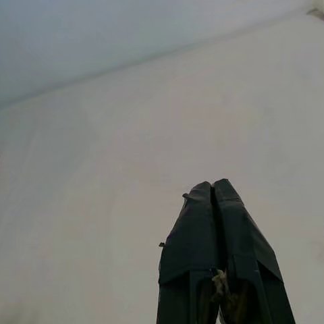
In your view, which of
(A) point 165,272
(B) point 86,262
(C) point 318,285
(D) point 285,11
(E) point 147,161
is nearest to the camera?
(A) point 165,272

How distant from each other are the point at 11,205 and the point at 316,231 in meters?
0.580

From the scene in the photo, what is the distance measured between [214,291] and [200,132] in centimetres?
51.5

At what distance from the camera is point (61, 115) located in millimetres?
821

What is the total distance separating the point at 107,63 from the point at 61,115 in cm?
22.9

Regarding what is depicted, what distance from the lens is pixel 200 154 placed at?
51.9cm

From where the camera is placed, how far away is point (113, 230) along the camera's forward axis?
0.463 metres

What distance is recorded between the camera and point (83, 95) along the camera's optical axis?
856 millimetres

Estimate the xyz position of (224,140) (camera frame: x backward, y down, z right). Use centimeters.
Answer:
(-52.5, -4.3, 12.3)

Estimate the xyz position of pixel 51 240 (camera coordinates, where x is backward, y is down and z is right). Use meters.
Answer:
(-0.495, 0.136, -0.192)

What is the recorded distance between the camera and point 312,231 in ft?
1.143

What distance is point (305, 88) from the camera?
1.807ft

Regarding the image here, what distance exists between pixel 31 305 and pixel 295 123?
0.526m

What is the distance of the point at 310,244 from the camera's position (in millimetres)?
339

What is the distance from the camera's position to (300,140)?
1.509 feet

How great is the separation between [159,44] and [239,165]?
560 millimetres

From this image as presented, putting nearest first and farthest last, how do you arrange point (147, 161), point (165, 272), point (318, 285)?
point (165, 272) < point (318, 285) < point (147, 161)

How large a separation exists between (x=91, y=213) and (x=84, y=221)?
0.71 inches

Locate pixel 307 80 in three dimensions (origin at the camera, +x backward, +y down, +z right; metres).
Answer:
(-0.568, -0.176, 0.314)

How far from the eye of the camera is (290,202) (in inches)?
15.27

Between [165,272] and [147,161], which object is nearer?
[165,272]

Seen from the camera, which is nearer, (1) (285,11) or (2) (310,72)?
(2) (310,72)

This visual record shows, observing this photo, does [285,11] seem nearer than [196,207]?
No
